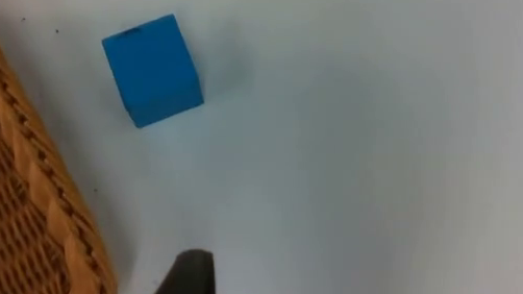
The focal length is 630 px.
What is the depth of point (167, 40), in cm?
40.6
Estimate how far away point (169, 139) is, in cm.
43.7
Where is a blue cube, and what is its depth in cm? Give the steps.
Pixel: (152, 70)
Edges: (137, 26), (170, 115)
Apparent span = √((170 - 137)² + (115 - 26)²) = 95 px
Actual span ≈ 6.5 cm
Depth = focal length × actual span / apparent span = 630 × 6.5 / 95 = 43.1 cm
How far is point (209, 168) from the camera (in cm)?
43.0
